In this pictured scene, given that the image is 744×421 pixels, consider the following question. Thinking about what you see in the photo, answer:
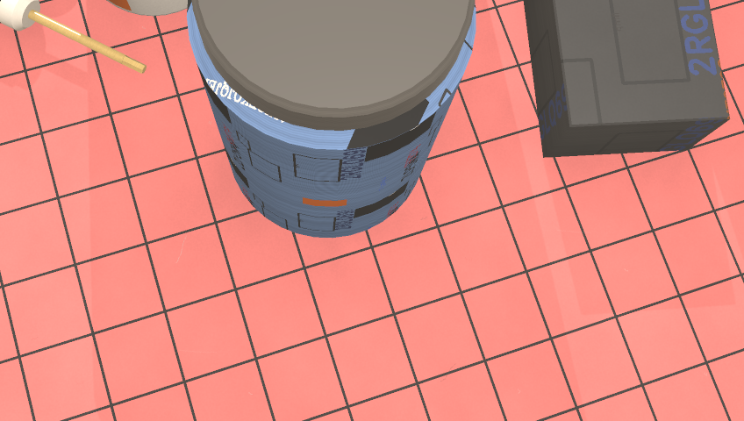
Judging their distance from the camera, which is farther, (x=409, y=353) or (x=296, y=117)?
(x=409, y=353)

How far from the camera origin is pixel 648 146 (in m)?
0.392

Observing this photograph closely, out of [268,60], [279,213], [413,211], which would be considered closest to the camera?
[268,60]

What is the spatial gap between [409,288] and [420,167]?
0.067 meters

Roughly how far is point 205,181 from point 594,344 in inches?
7.32

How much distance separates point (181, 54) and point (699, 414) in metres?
0.281

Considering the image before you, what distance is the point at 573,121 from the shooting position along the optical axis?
0.355 m

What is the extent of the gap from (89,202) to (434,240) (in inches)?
6.02

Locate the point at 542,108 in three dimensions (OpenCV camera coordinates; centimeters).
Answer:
(7.8, -4.6, 39.3)

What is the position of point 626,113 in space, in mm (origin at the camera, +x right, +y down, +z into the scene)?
(106, -40, 358)

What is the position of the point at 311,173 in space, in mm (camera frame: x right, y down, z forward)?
(-20, -12, 279)

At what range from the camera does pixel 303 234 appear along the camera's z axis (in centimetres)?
37.5

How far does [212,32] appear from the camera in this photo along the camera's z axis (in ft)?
0.782

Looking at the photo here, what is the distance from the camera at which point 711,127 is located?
1.217 feet

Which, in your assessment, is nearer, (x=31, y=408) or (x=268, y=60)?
(x=268, y=60)

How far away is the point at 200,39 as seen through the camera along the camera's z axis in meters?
0.256

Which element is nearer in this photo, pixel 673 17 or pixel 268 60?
pixel 268 60

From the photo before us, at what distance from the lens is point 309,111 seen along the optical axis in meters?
0.236

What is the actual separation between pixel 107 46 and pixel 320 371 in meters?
0.172

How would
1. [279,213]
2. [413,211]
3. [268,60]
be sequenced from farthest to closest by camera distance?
1. [413,211]
2. [279,213]
3. [268,60]

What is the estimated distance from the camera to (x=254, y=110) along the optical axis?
251 millimetres

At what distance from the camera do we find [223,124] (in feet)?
0.938

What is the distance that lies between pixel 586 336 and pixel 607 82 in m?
0.110
